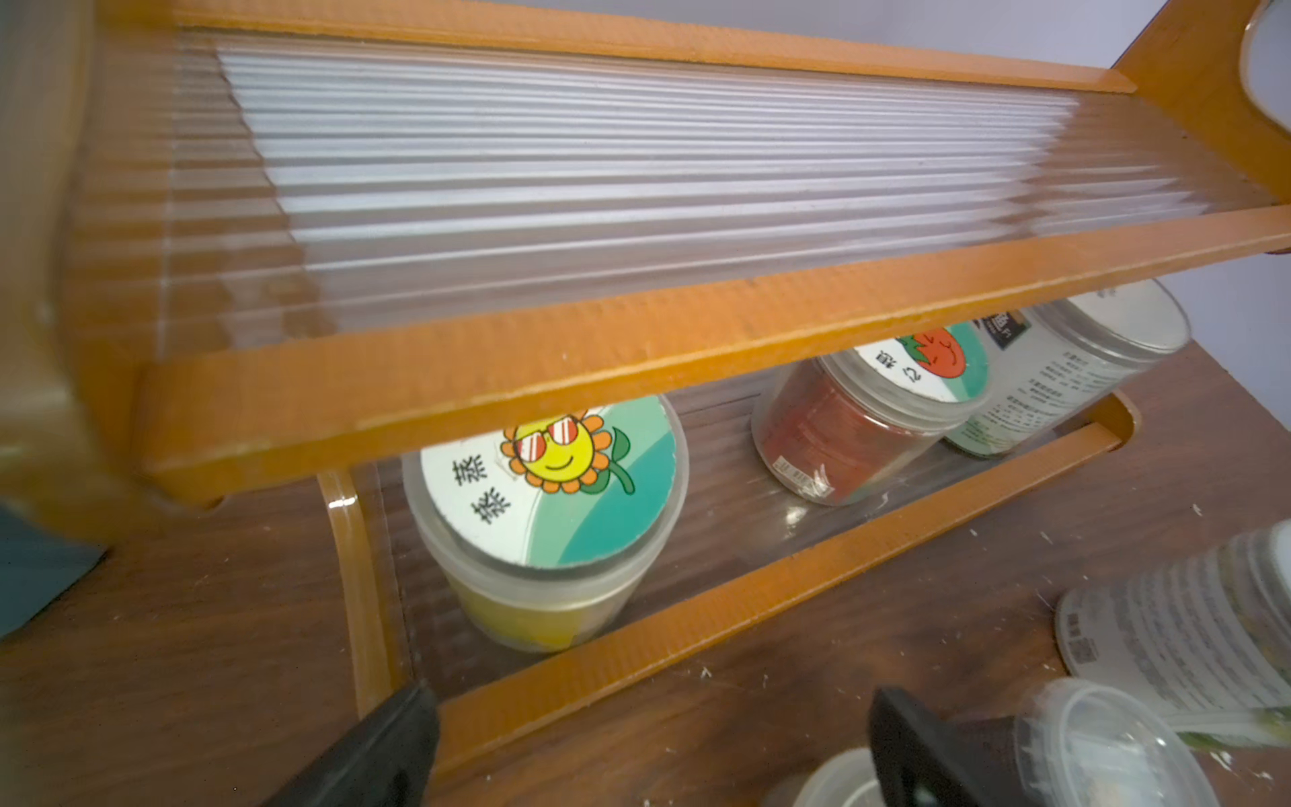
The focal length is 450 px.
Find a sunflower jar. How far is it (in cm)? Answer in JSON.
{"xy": [544, 506], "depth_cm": 12.7}
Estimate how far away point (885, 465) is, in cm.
22.7
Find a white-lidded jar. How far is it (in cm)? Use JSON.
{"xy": [1181, 634], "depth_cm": 21.0}
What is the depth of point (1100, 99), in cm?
26.2
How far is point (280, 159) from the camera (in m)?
0.093
